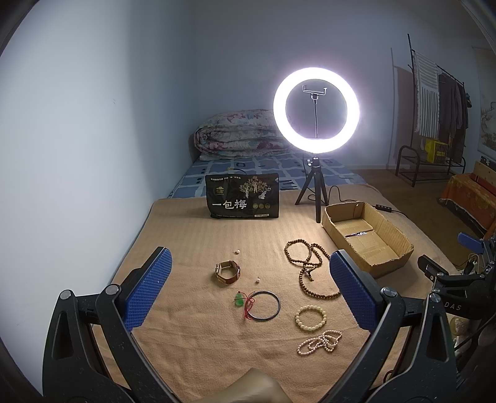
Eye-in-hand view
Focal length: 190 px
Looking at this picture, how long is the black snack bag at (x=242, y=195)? Looks like 9.3 inches.
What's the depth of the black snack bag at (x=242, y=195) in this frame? Approximately 24.0 inches.
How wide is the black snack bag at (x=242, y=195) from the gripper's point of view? Best guess: 5.6 inches.
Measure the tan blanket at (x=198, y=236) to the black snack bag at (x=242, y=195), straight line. 7.4 inches or so.
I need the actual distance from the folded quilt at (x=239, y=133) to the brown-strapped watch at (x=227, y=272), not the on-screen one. Close to 40.3 inches.
